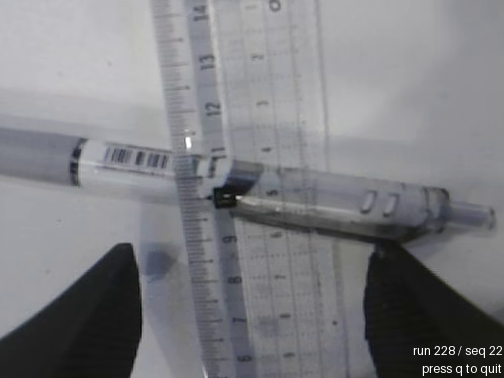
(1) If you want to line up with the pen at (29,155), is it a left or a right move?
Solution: left
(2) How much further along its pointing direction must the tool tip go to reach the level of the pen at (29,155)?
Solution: 0.5 cm
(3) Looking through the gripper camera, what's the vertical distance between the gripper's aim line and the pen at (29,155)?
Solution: up by 2.5 cm
